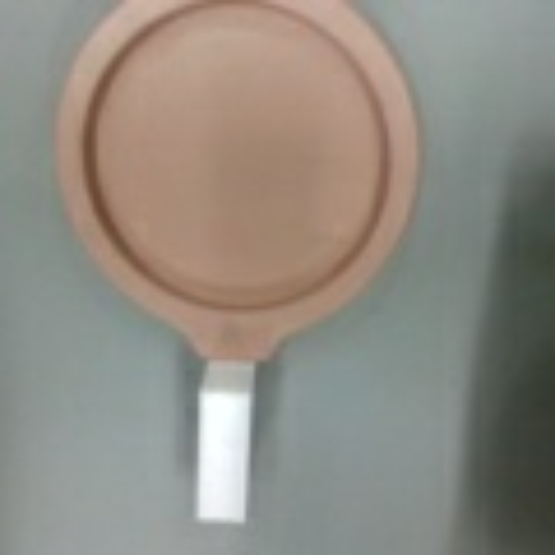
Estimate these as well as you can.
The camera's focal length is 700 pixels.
<question>What's the distance from my viewpoint to the point at (x=224, y=80)? Roughly is fine.</question>
<answer>Approximately 256 mm.</answer>
<question>Which sits further from the lens, the point at (x=131, y=57) or the point at (x=538, y=446)?</question>
<answer>The point at (x=538, y=446).</answer>
<question>Could you estimate how far the dusty-pink pan @ (x=238, y=164) is from the camera? Roughly is fine.</question>
<answer>Approximately 266 mm.</answer>
<question>What is the depth value of the point at (x=196, y=483)? Roughly is fine.</question>
<answer>Approximately 323 mm.</answer>
<question>Find the distance between the dusty-pink pan @ (x=238, y=164) and the point at (x=131, y=57). Roughly is fine.</question>
<answer>Approximately 53 mm.</answer>
<question>Need depth of the point at (x=344, y=418) from the camera. Roughly is fine.</question>
<answer>Approximately 312 mm.</answer>
<question>What is the distance between the camera and the point at (x=423, y=247)? Roughly is fine.</question>
<answer>Approximately 285 mm.</answer>
<question>If you measured straight from the point at (x=344, y=418) to the point at (x=196, y=483) with a ruler, what would you get? Roughly is fine.</question>
<answer>Approximately 75 mm.</answer>
